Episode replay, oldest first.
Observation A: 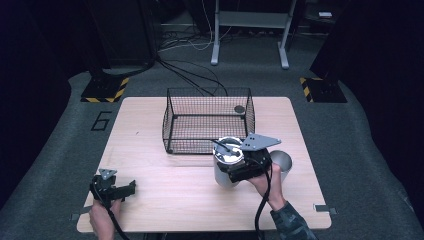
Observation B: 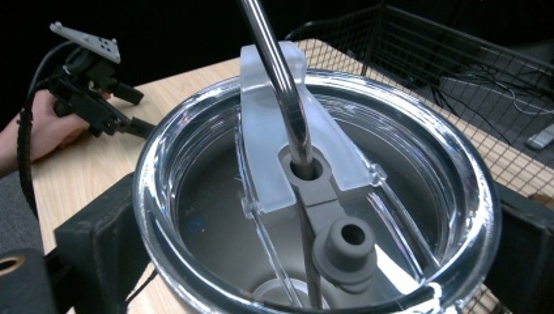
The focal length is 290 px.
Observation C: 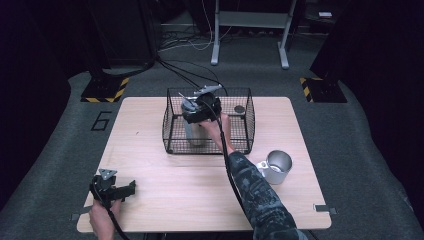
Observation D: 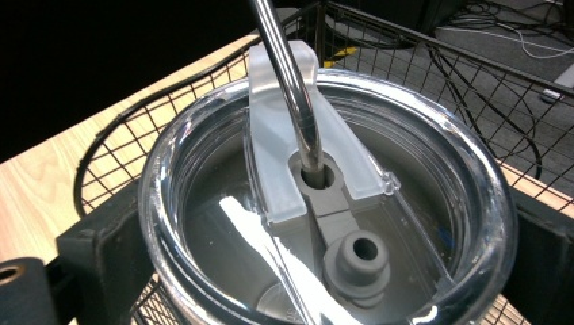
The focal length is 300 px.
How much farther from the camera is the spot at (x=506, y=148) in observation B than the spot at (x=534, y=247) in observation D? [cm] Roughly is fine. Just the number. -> 37
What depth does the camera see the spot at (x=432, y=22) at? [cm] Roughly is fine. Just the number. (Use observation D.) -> 142
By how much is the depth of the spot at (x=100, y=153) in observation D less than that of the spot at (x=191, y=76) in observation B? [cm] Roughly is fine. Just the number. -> 20
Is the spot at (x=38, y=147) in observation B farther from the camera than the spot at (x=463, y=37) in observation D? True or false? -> False
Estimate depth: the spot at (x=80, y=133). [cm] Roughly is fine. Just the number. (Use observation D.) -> 37
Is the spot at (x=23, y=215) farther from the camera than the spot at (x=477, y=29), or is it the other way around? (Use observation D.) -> spot at (x=477, y=29)
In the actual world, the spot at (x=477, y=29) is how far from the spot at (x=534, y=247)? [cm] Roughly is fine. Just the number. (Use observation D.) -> 194
